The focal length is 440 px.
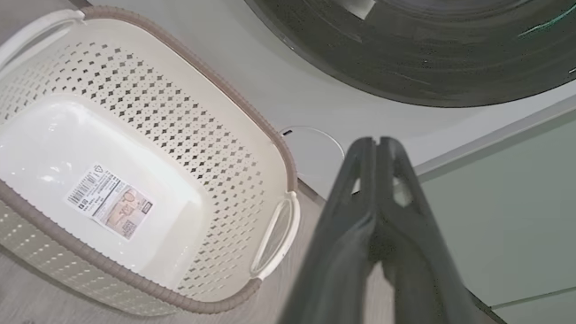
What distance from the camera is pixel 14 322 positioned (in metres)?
0.473

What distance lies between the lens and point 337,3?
17.87 inches

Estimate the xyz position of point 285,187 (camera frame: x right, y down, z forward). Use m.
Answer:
(-0.002, 0.029, 0.551)

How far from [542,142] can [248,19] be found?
0.418 meters

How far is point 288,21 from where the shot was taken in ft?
1.570

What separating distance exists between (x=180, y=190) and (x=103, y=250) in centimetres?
11.6

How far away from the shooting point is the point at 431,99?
487 millimetres

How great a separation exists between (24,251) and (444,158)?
501mm

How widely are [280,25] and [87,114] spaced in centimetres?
25.7

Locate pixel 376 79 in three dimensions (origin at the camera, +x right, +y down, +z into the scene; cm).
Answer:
(10.0, -9.5, 49.3)

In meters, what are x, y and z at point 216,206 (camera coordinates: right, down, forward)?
(-0.091, 0.056, 0.623)

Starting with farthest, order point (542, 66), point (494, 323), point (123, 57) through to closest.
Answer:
point (494, 323) → point (123, 57) → point (542, 66)

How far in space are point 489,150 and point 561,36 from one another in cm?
22.2

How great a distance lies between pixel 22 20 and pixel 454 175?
1.957 ft

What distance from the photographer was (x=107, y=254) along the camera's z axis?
0.539 m

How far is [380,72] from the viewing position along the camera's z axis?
48.7cm

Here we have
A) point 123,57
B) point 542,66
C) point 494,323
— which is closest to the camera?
point 542,66

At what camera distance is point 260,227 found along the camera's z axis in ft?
1.783

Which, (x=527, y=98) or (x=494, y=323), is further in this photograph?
(x=494, y=323)

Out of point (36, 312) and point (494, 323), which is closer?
point (36, 312)

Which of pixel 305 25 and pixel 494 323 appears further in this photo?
pixel 494 323

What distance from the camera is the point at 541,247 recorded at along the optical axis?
707mm

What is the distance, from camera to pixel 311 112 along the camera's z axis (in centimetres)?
62.0
